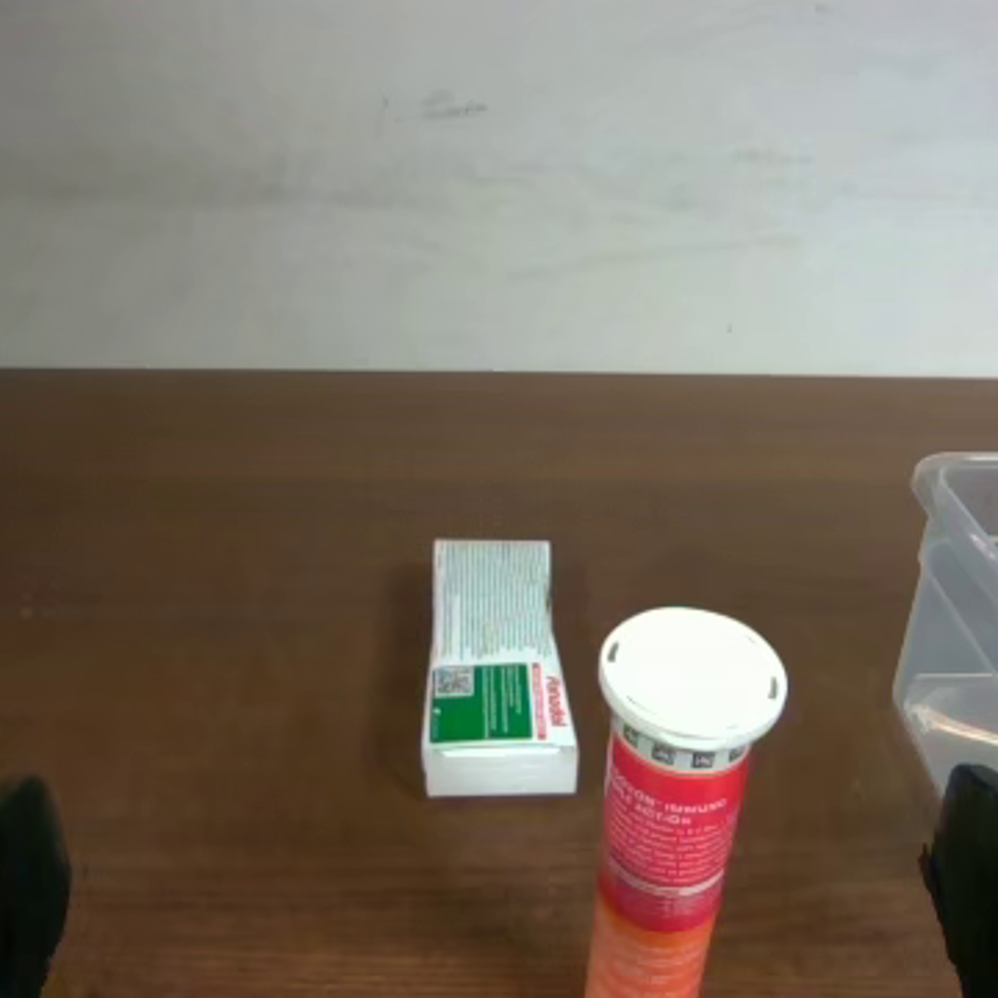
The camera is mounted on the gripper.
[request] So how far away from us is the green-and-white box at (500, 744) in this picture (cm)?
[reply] 29.4 centimetres
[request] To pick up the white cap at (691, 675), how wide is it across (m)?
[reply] 0.033 metres
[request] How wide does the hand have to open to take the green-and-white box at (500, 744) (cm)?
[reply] 4.5 centimetres
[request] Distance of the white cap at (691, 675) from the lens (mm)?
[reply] 162 millimetres
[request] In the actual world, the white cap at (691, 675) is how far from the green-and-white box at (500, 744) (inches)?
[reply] 5.7 inches
